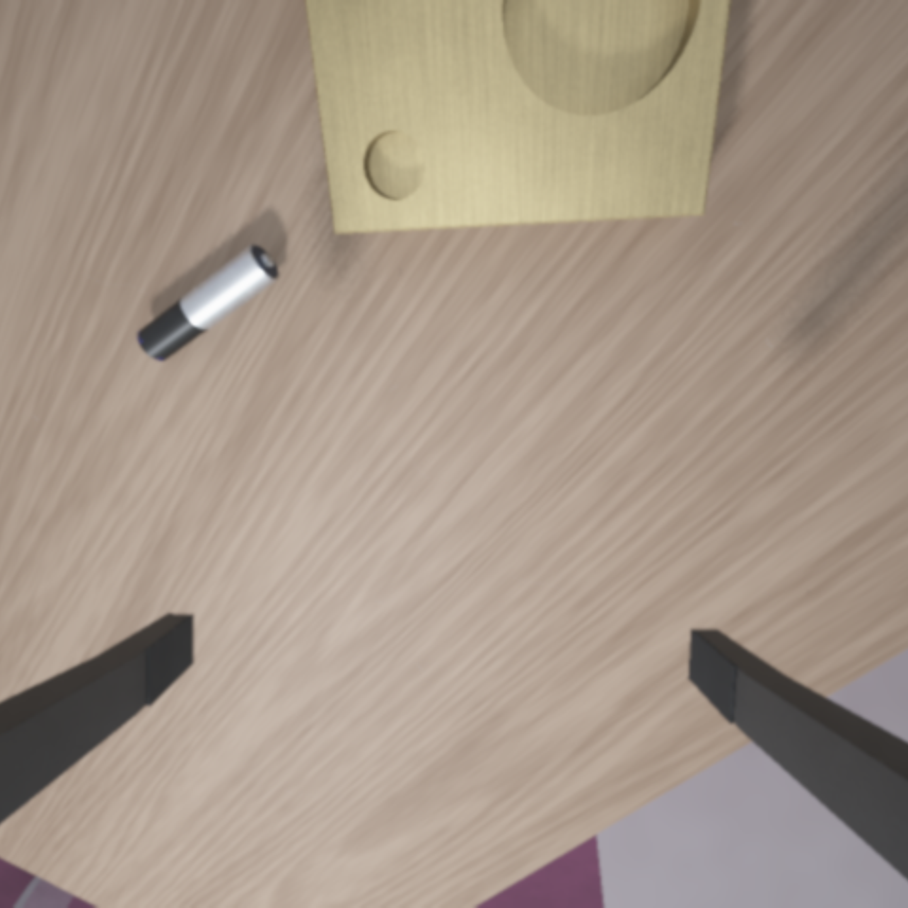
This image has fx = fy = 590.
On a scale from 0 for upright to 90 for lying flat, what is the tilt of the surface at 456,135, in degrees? 90°
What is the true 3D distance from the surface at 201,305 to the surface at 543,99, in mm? 98 mm
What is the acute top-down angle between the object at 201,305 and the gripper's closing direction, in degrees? 34°
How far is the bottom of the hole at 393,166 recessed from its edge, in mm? 6 mm
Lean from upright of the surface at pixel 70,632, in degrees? 90°
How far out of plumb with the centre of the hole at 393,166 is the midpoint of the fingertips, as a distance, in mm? 97 mm
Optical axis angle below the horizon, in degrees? 63°
